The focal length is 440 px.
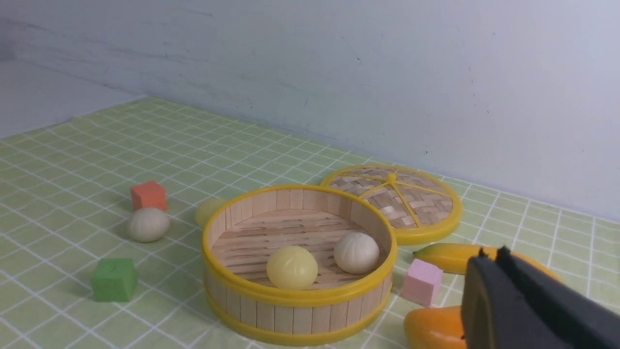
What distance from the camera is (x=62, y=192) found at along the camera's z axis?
0.693 m

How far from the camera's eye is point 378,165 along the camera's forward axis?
2.424 feet

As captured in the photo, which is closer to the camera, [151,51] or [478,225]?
[478,225]

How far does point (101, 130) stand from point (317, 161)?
1.548ft

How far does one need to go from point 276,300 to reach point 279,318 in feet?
0.075

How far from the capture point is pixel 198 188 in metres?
0.705

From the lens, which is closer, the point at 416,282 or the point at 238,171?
the point at 416,282

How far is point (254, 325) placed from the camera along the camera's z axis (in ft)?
1.436

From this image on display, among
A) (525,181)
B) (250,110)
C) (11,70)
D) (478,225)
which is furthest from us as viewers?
(11,70)

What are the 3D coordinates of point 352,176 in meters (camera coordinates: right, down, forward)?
(0.053, -0.009, 0.689)

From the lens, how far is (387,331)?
1.522ft

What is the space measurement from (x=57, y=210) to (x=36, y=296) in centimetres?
19.3

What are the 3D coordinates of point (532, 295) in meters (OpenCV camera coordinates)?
(0.044, 0.023, 0.091)

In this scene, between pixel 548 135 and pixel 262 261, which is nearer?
pixel 262 261

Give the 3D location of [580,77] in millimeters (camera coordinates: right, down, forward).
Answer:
(373, -150, 631)

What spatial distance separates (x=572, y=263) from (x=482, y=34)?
354 mm

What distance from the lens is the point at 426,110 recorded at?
77.0 cm

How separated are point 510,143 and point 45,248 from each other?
27.42 inches

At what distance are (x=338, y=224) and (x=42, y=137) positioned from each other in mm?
672

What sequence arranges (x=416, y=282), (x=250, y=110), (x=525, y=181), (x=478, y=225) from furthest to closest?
(x=250, y=110)
(x=525, y=181)
(x=478, y=225)
(x=416, y=282)

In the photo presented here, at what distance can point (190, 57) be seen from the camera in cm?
100.6

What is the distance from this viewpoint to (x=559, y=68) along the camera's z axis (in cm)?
64.0

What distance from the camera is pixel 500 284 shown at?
0.094 meters
